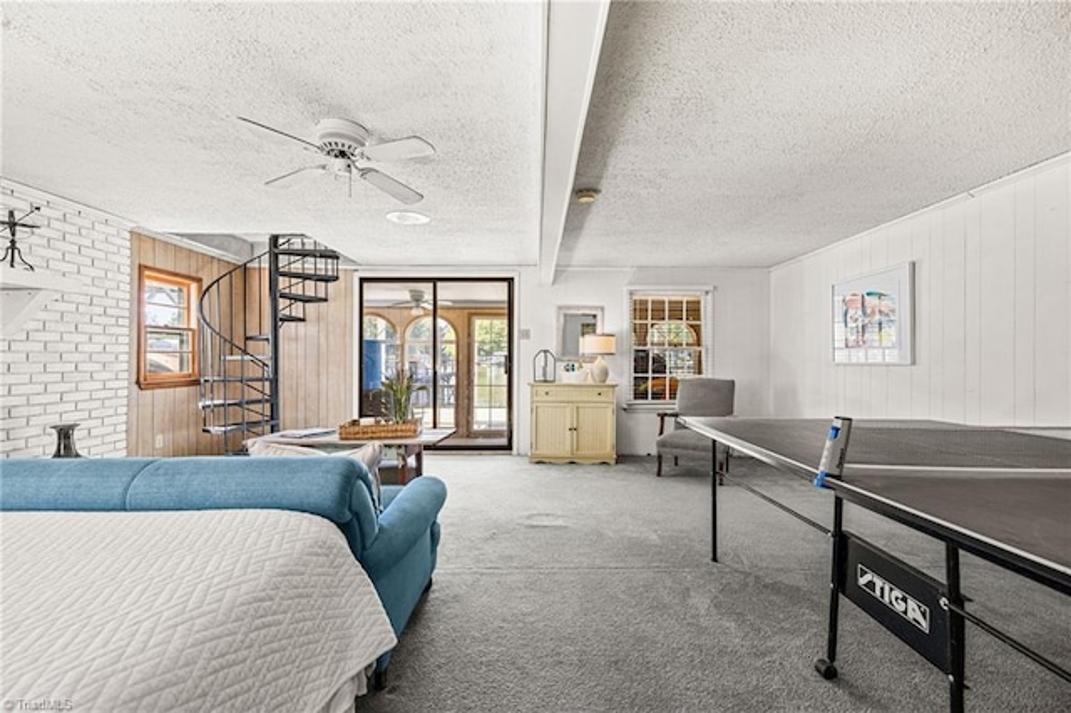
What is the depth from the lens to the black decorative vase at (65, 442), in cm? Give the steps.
Opposite edges: (65, 423), (65, 458)
Actual span parallel to the image plane ≈ 18.1 cm
Apparent span = 458 − 423 = 35 px
Focal length ≈ 490 px
Depth = focal length × actual span ÷ apparent span = 490 × 18.1 ÷ 35 = 253.4 cm
